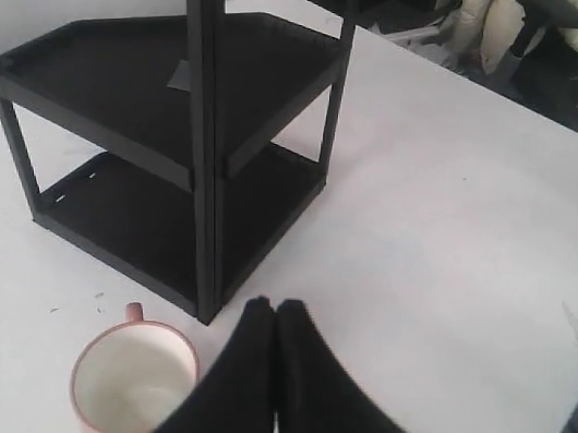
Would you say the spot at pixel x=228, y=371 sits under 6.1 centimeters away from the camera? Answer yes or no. No.
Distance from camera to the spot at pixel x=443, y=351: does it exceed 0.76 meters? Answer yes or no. No.
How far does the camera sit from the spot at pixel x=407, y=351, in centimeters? 48 centimeters.
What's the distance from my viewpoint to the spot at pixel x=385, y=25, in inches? 86 inches.
